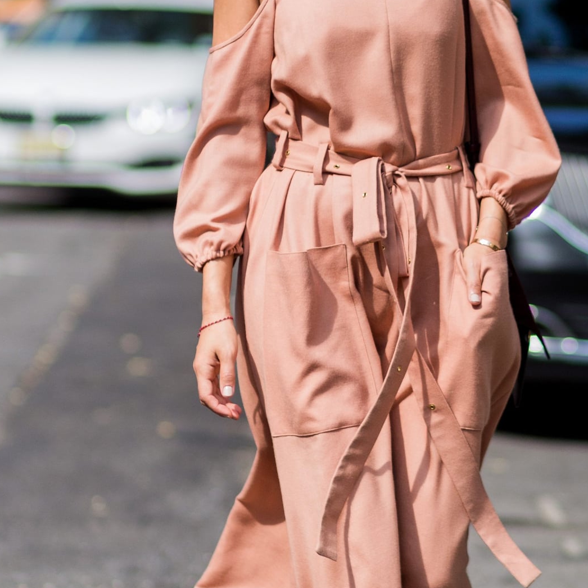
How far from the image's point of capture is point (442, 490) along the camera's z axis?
3163 mm

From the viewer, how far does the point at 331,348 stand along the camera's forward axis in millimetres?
3175

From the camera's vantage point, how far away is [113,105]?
13885mm

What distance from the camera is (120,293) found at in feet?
34.5

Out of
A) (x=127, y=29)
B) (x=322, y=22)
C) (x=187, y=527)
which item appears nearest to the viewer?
(x=322, y=22)

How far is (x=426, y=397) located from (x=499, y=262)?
0.23 m

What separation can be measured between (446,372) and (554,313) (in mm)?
3512

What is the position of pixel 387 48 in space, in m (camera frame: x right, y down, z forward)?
(0.14, -0.36, 3.14)

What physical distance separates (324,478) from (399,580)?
18 centimetres

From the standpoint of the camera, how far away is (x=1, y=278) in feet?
36.4

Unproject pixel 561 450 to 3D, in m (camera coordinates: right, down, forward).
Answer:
(0.87, 0.51, 6.94)

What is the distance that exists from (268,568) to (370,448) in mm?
342

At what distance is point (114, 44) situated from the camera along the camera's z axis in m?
15.1

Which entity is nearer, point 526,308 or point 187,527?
point 526,308

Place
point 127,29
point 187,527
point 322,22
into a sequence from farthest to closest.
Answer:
point 127,29, point 187,527, point 322,22

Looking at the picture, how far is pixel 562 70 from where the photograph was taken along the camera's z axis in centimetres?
734

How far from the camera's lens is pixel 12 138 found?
548 inches

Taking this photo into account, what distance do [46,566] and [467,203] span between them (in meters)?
2.50

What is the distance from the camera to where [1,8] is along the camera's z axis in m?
52.2

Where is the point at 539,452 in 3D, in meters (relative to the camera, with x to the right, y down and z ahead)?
(0.80, 0.51, 6.92)

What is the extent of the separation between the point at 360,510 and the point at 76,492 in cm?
325

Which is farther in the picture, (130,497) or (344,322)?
(130,497)

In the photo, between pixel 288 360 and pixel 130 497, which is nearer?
pixel 288 360
